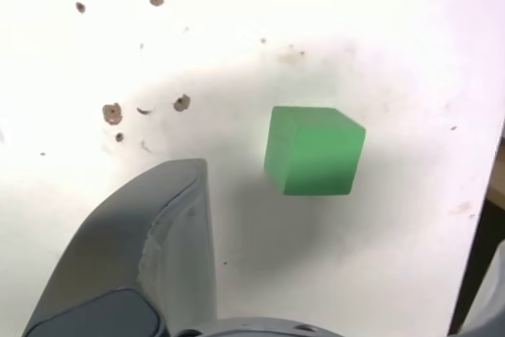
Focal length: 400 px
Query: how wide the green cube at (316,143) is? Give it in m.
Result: around 0.053 m
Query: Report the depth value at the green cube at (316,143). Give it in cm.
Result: around 20.4 cm
